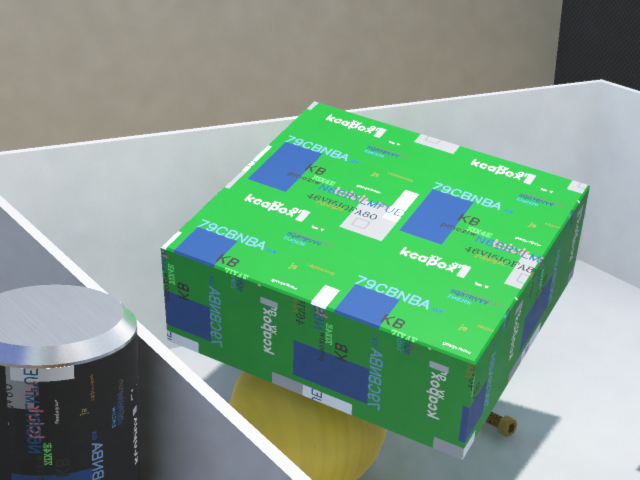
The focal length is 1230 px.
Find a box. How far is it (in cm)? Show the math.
Location: (376, 272)
Endpoints: (214, 196), (540, 328)
Apparent size = √((540 − 214)² + (328 − 196)²) = 352 px
Actual size ≈ 14.3 cm
Distance = focal length × actual size ÷ apparent size = 1230 × 14.3 ÷ 352 = 50.0 cm
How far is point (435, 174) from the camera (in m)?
0.514
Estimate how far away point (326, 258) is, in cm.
46.8
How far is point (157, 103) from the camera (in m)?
3.464
